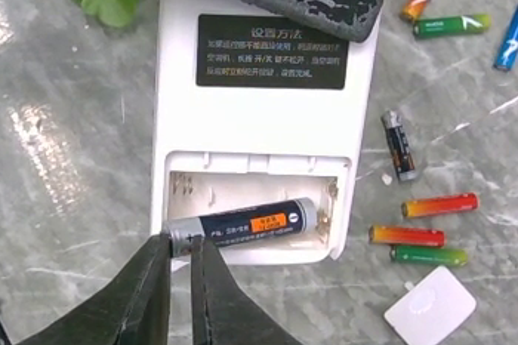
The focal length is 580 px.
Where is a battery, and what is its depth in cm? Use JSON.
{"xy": [398, 144], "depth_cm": 35.1}
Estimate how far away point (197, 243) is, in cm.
14.6
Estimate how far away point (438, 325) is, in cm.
35.4
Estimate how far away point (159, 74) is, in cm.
13.7
